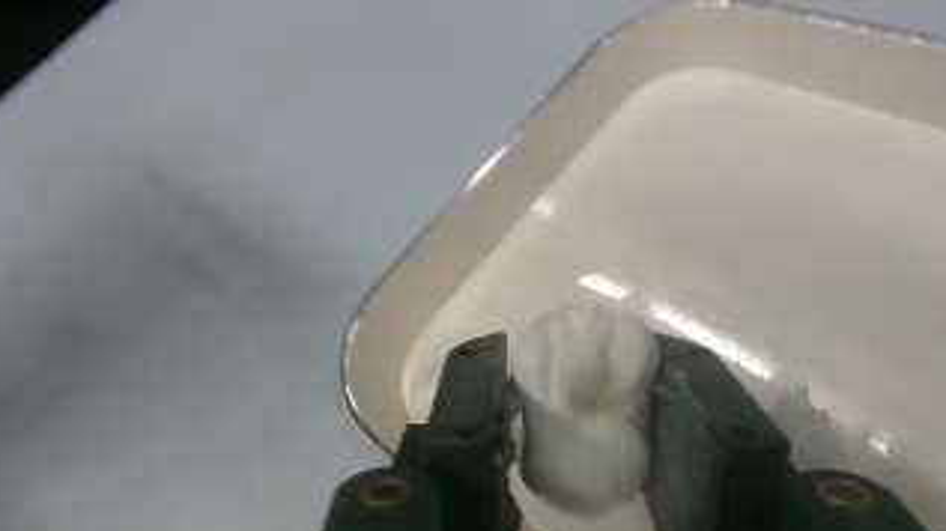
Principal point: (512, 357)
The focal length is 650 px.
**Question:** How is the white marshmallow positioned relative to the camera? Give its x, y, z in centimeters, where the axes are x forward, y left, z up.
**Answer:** 9.1, -1.0, -1.1

